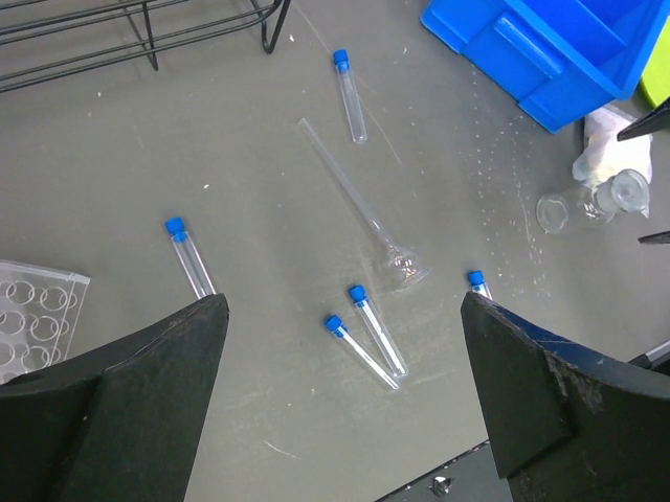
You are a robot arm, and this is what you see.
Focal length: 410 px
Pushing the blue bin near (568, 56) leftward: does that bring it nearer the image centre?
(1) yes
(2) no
(1)
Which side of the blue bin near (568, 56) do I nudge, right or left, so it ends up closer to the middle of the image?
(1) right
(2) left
(1)
